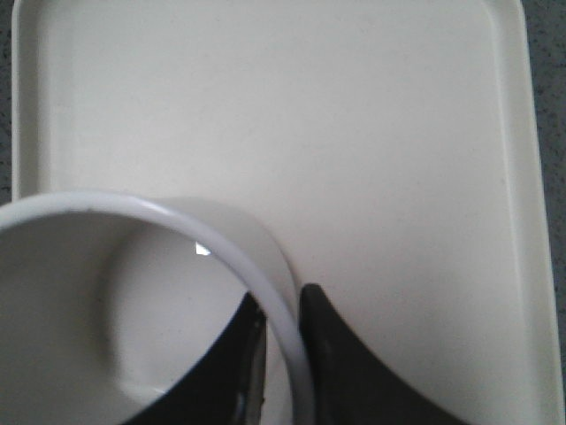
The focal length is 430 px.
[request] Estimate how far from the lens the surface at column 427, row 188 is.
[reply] 7.7 inches
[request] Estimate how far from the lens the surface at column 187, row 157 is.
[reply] 7.4 inches
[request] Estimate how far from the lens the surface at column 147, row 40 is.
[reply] 7.5 inches
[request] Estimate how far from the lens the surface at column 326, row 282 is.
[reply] 7.5 inches
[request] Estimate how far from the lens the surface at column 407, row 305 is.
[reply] 7.6 inches
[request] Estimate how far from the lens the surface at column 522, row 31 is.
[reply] 7.8 inches
